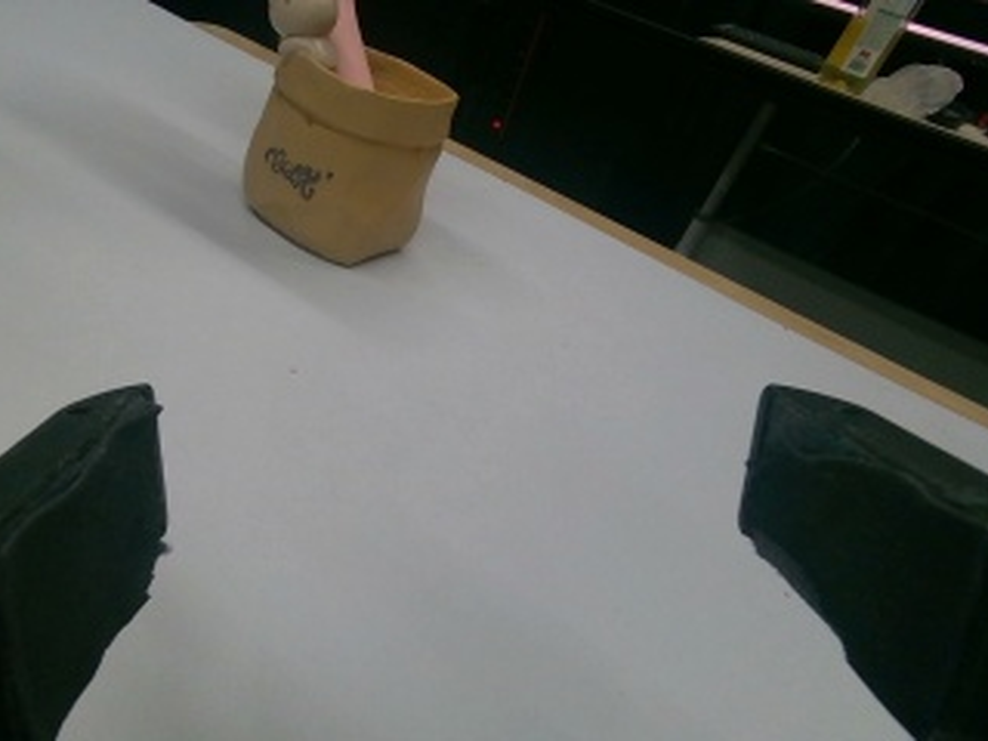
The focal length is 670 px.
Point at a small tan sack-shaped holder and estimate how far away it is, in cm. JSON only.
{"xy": [347, 146], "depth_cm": 27.0}
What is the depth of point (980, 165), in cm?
88.0
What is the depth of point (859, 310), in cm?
149.2
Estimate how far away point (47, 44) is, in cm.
42.7
